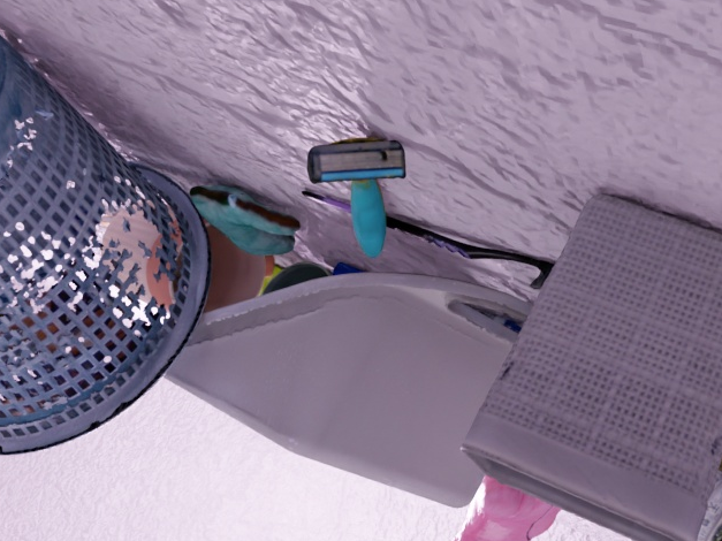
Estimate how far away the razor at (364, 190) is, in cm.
51.9
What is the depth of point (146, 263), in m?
0.779
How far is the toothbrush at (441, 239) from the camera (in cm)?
56.3
